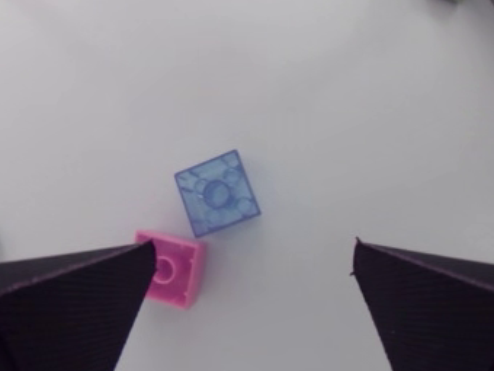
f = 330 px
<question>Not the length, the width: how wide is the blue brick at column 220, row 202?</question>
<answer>3.0 cm</answer>
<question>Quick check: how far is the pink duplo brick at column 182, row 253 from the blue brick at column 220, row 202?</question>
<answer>3.0 cm</answer>
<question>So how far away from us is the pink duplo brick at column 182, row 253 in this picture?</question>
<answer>14.6 cm</answer>
